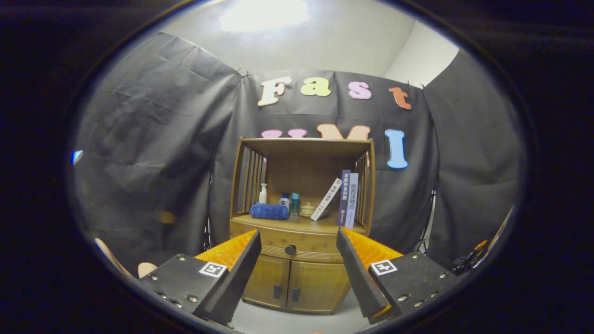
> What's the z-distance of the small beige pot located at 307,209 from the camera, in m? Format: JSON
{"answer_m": 0.75}
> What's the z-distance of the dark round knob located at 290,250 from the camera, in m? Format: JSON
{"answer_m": 0.46}
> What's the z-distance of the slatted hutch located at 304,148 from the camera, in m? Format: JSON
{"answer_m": 0.68}
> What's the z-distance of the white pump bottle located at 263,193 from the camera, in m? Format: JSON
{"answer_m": 0.81}
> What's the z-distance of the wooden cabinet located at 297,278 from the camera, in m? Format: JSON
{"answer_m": 0.45}
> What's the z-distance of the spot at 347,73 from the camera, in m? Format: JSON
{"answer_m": 1.09}
